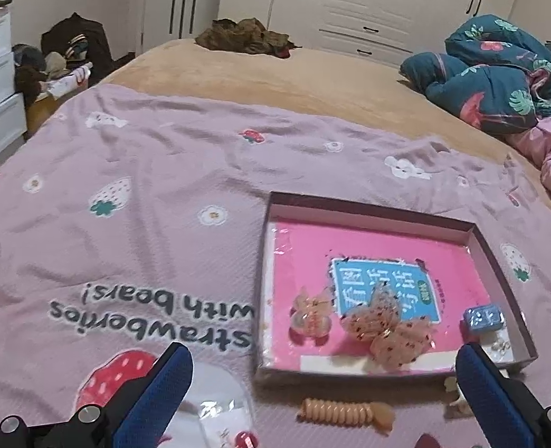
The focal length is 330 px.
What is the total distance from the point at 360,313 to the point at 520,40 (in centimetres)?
144.6

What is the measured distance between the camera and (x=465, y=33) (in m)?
1.074

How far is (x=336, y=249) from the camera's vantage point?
389 mm

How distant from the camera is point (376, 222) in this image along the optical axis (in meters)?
0.420

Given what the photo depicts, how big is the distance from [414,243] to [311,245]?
15.0 cm

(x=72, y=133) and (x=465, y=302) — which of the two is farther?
(x=72, y=133)

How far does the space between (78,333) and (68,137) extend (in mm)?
406

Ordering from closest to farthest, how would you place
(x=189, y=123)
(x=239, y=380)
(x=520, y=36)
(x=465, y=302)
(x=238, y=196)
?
(x=239, y=380), (x=465, y=302), (x=238, y=196), (x=189, y=123), (x=520, y=36)

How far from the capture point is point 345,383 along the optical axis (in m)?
0.243

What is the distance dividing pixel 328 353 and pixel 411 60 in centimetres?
136.9

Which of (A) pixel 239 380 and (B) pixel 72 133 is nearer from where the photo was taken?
(A) pixel 239 380

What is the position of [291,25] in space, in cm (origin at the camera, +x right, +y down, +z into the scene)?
(6.5, -157.1, 222.1)

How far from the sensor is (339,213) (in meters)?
0.414

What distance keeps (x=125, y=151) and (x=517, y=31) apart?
1528mm

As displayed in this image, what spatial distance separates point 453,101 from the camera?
1.043 metres

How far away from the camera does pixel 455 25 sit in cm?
207.3

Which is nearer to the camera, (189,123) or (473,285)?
(473,285)

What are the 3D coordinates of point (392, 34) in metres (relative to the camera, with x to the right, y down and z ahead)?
(0.884, -1.585, 2.209)

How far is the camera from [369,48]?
2.311 meters

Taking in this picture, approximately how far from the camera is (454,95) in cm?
103.6

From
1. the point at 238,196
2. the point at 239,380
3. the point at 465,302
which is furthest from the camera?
the point at 238,196

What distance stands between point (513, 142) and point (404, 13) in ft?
6.012

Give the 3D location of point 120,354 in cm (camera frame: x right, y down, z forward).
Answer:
(-14.3, 11.0, 25.1)
